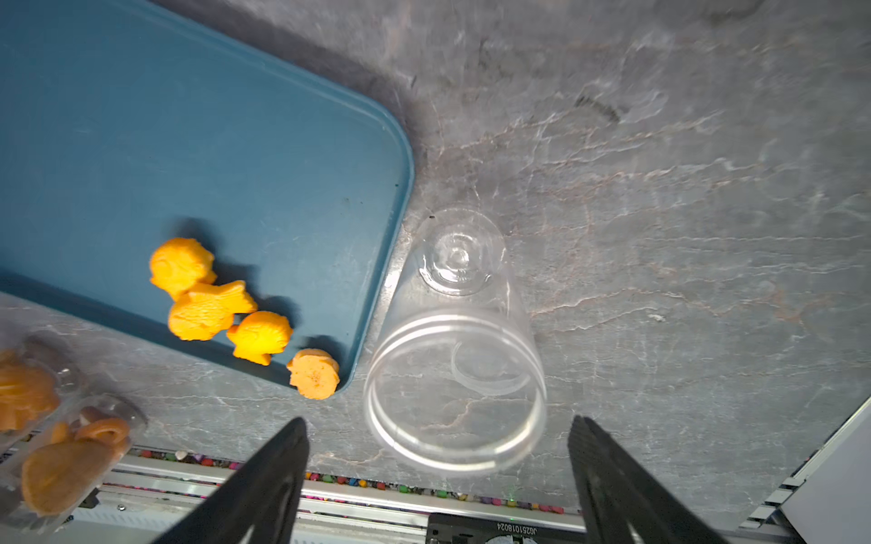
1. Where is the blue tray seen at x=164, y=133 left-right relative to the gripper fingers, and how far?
Left 0.170 m
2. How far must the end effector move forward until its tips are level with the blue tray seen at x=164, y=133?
0.137 m
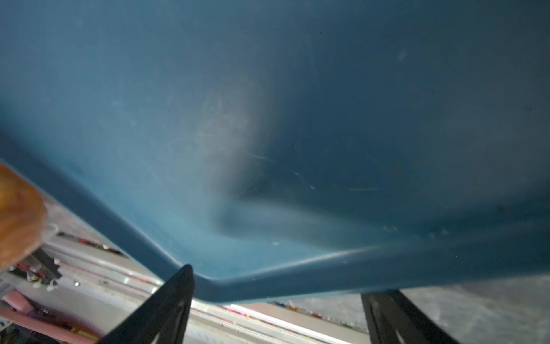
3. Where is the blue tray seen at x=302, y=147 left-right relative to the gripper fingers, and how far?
Right 0.009 m
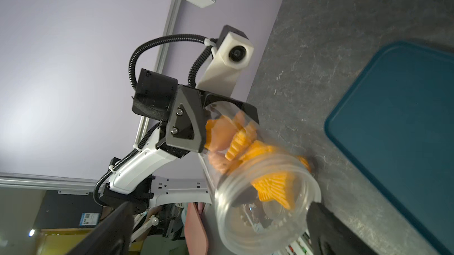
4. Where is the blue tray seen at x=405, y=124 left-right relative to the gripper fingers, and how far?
Right 0.314 m
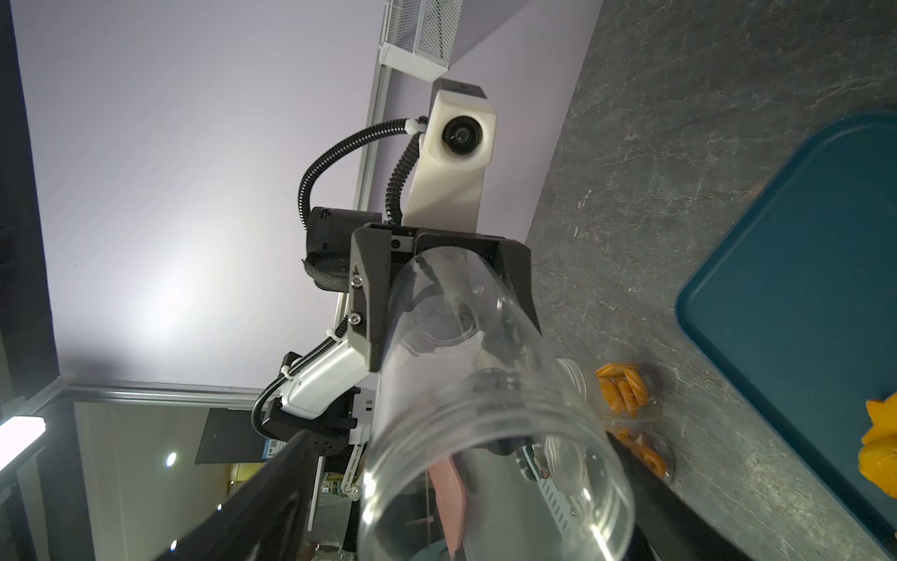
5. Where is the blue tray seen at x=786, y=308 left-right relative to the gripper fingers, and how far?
Right 0.294 m
